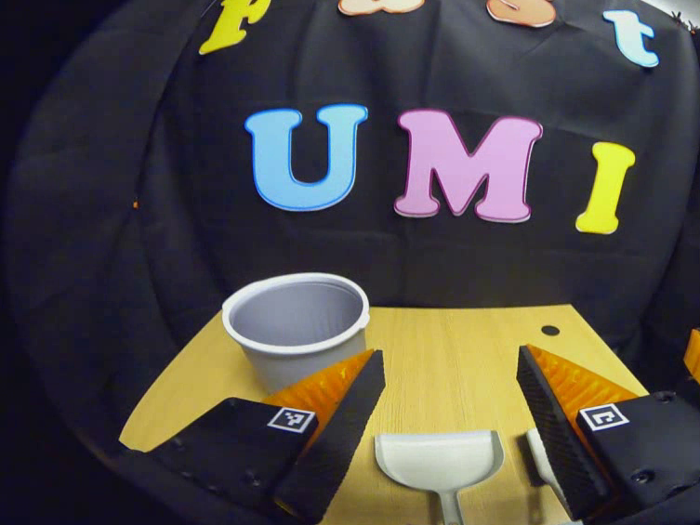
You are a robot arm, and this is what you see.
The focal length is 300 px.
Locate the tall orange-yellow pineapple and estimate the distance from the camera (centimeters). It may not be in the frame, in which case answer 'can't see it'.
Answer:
can't see it
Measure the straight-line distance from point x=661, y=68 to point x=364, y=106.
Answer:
70.0cm.
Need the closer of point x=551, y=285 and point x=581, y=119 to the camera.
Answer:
Point x=581, y=119.
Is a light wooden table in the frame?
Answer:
Yes.
